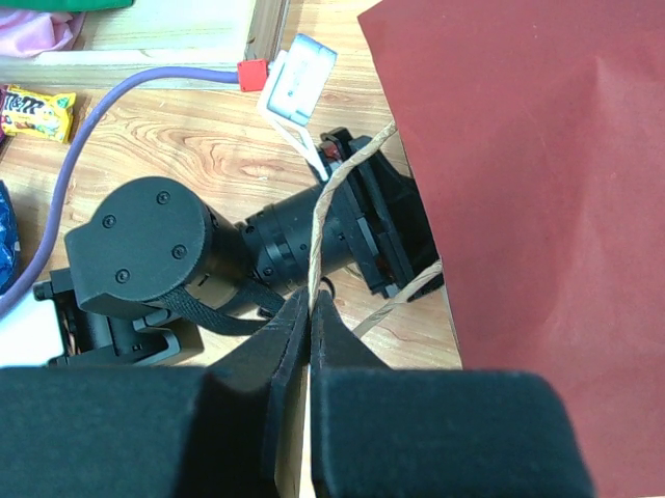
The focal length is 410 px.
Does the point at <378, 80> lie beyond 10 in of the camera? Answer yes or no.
Yes
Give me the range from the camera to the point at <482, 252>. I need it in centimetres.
Roughly 17.3 cm
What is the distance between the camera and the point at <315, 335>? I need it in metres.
Roughly 0.100 m
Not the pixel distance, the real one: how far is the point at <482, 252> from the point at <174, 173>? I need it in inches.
Roughly 14.1 in
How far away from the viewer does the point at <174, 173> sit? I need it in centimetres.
Roughly 43.3 cm
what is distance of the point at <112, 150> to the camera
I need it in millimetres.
Roughly 469 mm
